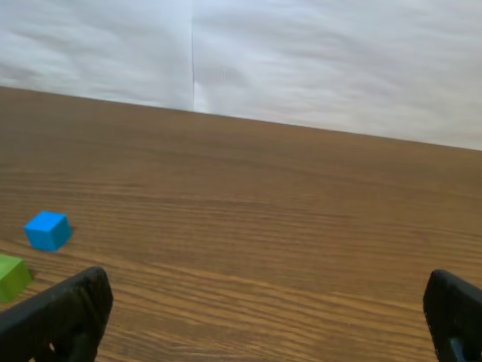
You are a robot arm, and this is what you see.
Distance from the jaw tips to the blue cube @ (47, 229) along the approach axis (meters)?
0.177

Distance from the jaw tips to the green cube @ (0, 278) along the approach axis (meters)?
0.114

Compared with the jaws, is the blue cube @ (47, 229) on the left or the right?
left

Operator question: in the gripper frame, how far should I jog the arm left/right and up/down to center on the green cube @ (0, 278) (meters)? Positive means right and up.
(-0.211, -0.113)

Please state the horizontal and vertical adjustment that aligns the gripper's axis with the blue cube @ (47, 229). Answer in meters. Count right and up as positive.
(-0.212, -0.112)

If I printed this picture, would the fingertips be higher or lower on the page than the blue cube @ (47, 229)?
lower

